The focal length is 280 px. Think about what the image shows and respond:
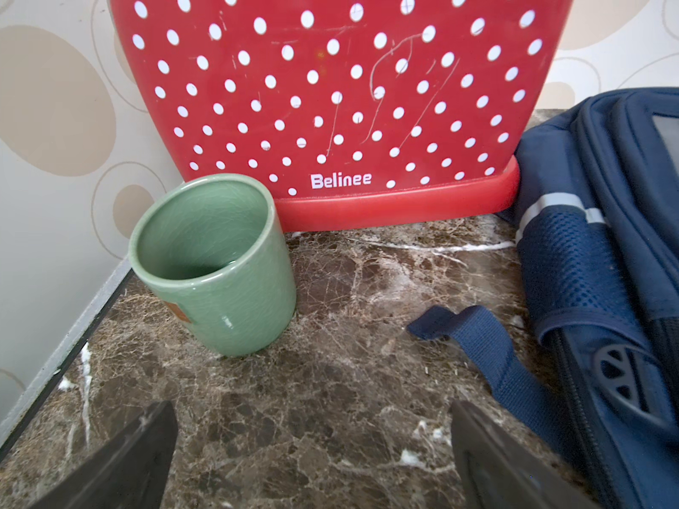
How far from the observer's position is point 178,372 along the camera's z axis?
6.94 inches

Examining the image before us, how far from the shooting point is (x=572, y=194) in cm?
19.8

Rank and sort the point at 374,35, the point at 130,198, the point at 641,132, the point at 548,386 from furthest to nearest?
the point at 130,198 > the point at 641,132 > the point at 548,386 > the point at 374,35

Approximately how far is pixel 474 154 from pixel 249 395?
20.6 cm

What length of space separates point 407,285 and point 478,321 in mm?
55

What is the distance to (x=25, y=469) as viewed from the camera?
14.5cm

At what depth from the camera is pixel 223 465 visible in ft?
0.48

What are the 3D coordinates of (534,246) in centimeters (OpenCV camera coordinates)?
(12.2, -0.5, 19.4)

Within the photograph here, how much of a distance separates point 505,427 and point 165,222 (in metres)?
0.22

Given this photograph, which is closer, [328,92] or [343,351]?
[328,92]

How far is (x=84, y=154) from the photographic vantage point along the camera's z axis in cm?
24.2

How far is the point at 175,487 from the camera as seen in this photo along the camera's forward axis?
0.14 meters

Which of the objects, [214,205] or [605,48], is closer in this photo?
[214,205]

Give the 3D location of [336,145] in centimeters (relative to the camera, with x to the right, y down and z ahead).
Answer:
(-0.3, -6.7, 18.6)

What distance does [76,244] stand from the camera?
0.24 metres

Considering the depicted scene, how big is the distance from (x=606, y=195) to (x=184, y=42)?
0.26 metres

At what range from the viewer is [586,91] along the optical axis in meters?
0.37

